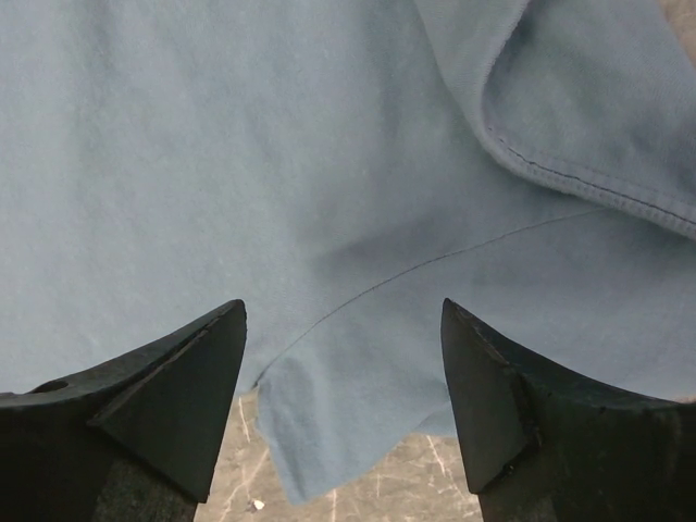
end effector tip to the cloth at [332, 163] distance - 6.0 centimetres
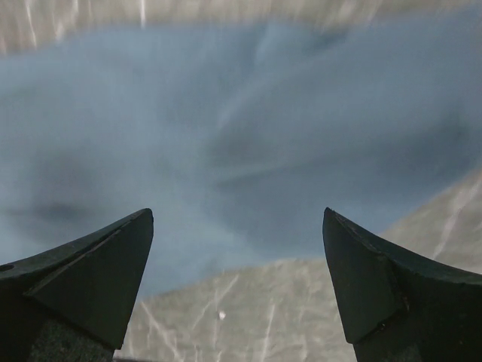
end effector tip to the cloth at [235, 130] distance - 8.4 centimetres
